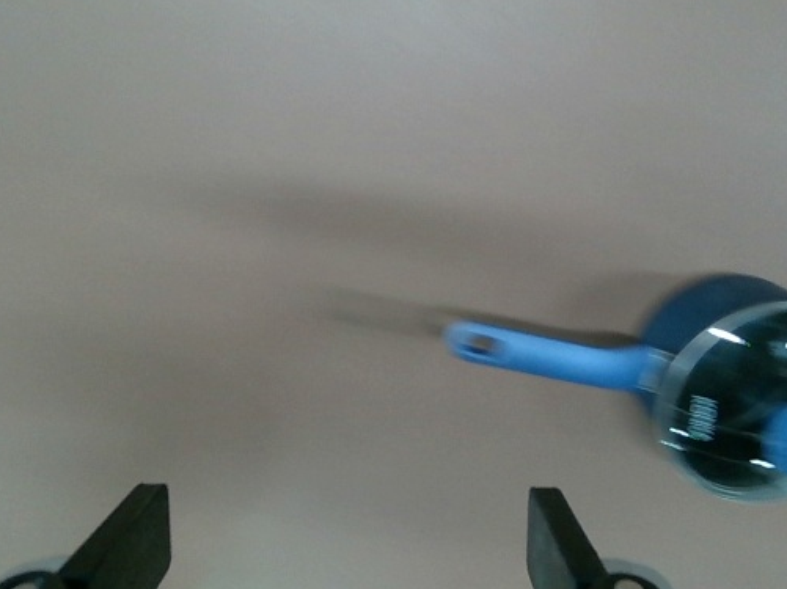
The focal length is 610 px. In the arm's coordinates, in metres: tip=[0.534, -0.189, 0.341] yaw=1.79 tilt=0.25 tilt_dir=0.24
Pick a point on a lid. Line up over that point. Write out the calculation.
Lid: pixel (767, 407)
Going straight down, the gripper lands at: (373, 201)
Error right in the picture ≈ 0.288 m
Error up in the picture ≈ -0.136 m
Picture right, in the arm's axes = (cos(yaw), sin(yaw)) = (cos(1.79), sin(1.79)) = (-0.217, 0.976)
Picture up, in the arm's axes = (-sin(yaw), cos(yaw)) = (-0.976, -0.217)
Move = error right · picture right + error up · picture up = 0.288 · (-0.217, 0.976) + (-0.136) · (-0.976, -0.217) = (0.070, 0.311) m
New position = tip + move = (0.534, -0.189) + (0.070, 0.311) = (0.604, 0.122) m
Length of the move = √(0.070² + 0.311²) = 0.319 m
Already lined up (within 0.02 m)? 0.319 ≥ 0.02, so no
